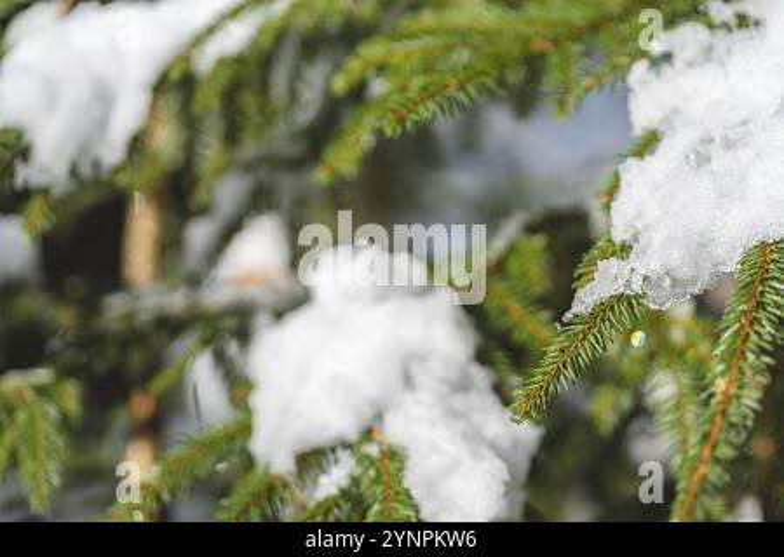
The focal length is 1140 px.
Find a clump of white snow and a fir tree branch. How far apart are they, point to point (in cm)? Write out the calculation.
Clump of white snow: at (389, 390), depth ≈ 58.9 cm
Fir tree branch: at (187, 467), depth ≈ 59.9 cm
Difference across the image ≈ 11.4 cm
Depth difference = 59.9 − 58.9 = 1.0 cm
Distance = √(difference across the image² + depth difference²) = √(11.4² + 1.0²) = 11.4 cm
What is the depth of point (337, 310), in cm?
65.1
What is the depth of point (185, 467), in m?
0.599
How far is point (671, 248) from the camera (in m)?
0.461
